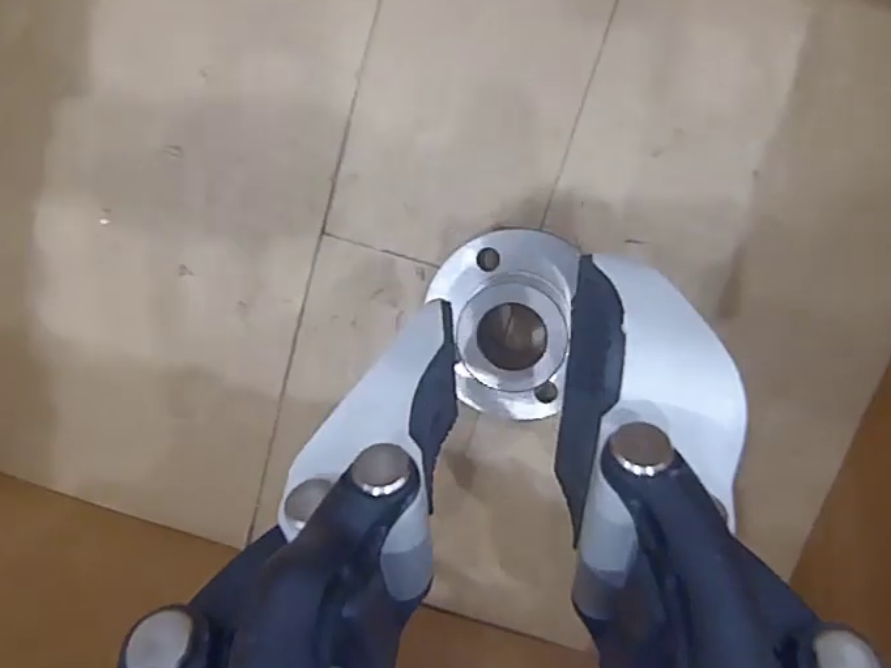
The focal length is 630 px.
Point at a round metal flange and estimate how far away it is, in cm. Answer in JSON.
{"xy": [507, 286], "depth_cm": 17.7}
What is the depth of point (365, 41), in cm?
17.4
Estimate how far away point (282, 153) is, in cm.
18.1
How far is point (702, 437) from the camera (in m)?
0.08
